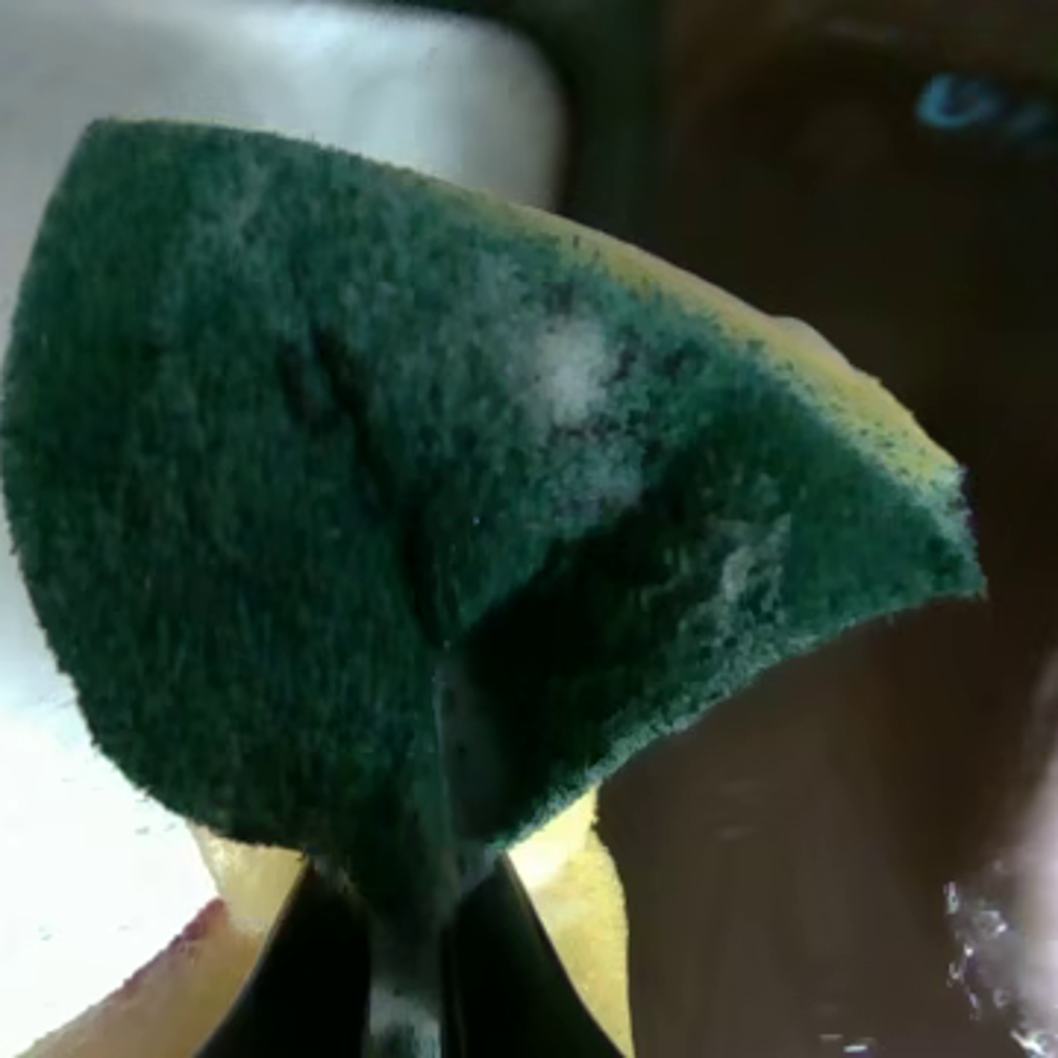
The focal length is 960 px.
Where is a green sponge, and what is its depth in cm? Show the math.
Location: (451, 489)
Endpoints: (305, 850), (589, 233)
Size in pixels = sqrt((589 - 305)**2 + (850 - 233)**2) = 679 px
True size ~ 5.6 cm
Distance from the camera = focal length * true size / size in pixels = 960 * 5.6 / 679 = 7.9 cm
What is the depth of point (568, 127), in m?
0.179
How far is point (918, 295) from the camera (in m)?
0.199
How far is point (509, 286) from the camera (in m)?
0.078
